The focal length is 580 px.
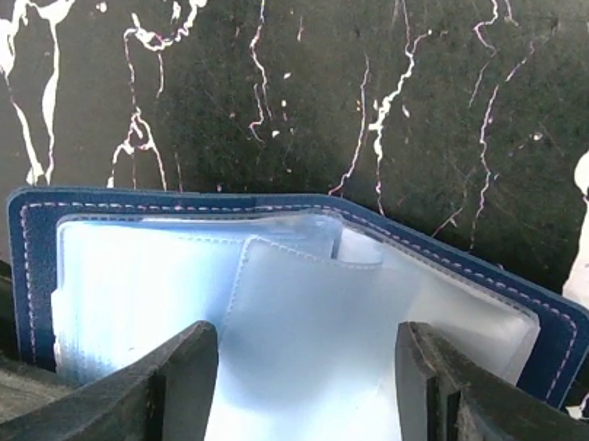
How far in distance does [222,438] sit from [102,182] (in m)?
0.11

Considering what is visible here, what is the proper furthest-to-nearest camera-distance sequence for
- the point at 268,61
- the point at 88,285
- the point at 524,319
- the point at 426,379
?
the point at 268,61
the point at 88,285
the point at 524,319
the point at 426,379

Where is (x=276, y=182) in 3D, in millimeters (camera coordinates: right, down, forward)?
(-5, -11, 174)

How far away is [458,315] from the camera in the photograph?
5.27 inches

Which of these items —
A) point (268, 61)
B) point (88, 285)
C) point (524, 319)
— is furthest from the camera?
point (268, 61)

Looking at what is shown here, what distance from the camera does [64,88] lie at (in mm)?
216

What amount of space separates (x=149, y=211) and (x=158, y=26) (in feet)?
0.23

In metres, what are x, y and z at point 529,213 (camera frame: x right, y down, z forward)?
(0.057, -0.002, 0.135)

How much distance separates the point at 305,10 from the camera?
0.15 metres

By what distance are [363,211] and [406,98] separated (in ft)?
0.10

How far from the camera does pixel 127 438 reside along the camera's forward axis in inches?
3.44

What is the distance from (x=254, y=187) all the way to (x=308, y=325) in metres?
0.05

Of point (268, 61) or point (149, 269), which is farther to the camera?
point (268, 61)

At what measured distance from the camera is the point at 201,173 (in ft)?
0.62

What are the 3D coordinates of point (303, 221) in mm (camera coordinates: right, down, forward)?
(3, 1, 149)

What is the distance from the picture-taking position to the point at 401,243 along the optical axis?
0.486 ft

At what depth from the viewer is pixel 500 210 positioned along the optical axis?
139mm

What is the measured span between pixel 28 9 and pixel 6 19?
14 millimetres

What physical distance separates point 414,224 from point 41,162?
157 mm

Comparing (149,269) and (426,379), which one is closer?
(426,379)

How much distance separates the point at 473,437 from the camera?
7.9cm

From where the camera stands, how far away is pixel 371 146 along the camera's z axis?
154mm
